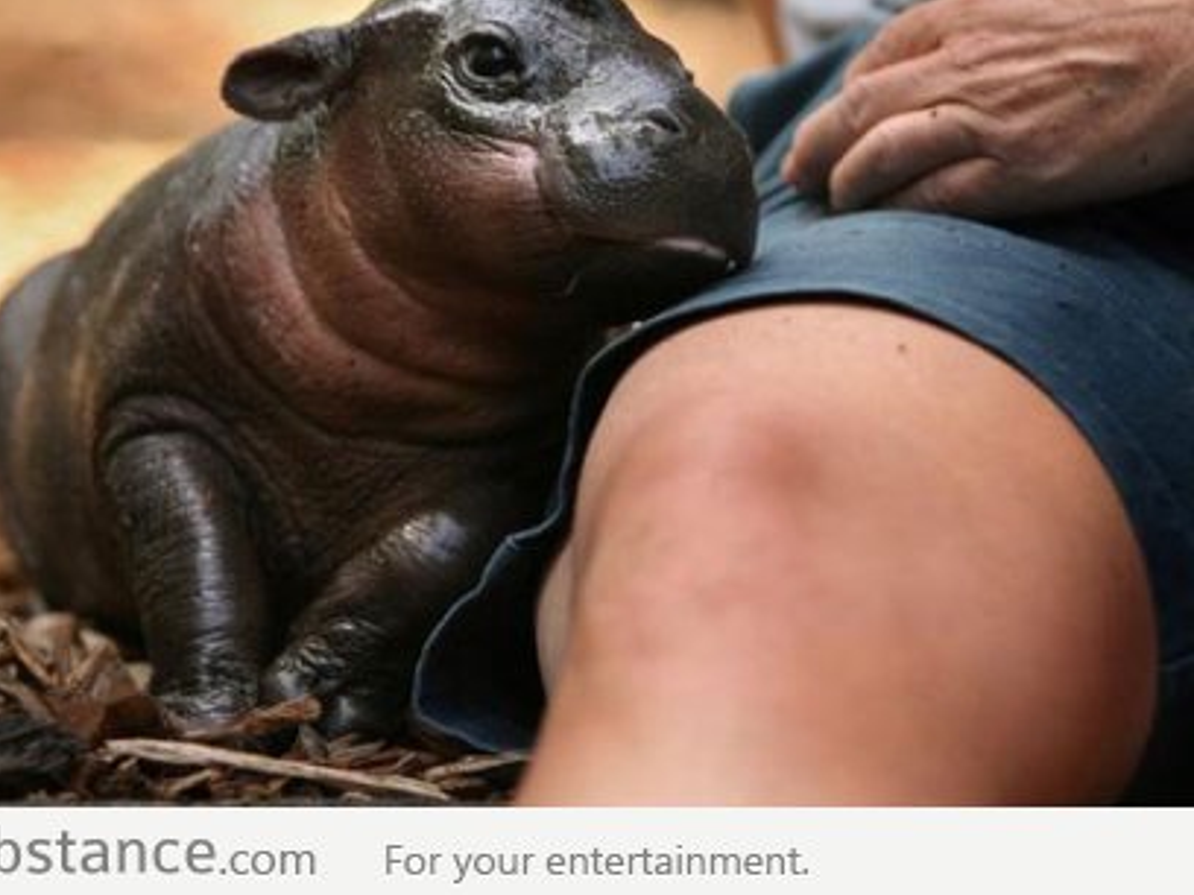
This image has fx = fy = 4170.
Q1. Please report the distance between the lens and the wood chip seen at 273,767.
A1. 102.8cm

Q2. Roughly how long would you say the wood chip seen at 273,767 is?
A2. 8.5cm

